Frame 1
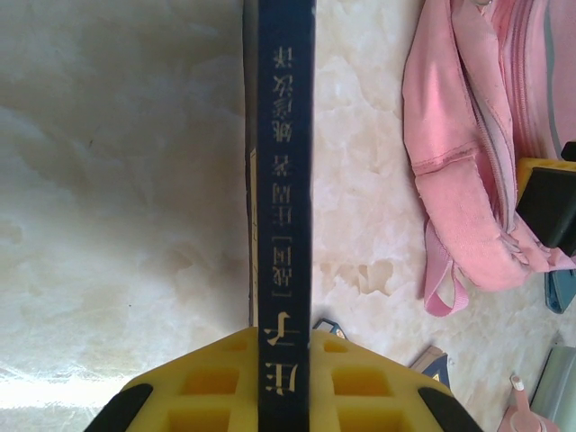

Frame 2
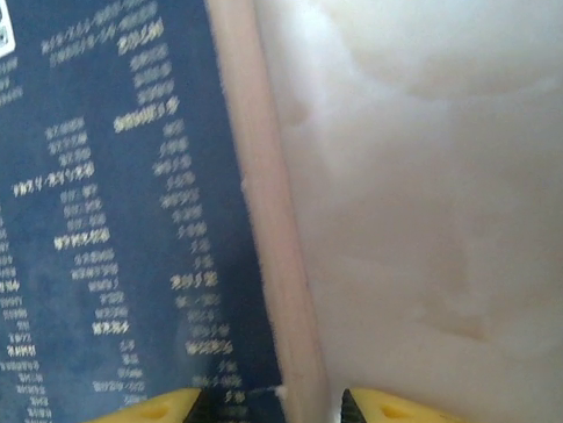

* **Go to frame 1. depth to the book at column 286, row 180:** 5.8 centimeters
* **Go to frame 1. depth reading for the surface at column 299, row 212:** 5.8 centimeters
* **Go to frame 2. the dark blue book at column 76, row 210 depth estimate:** 10.2 centimeters
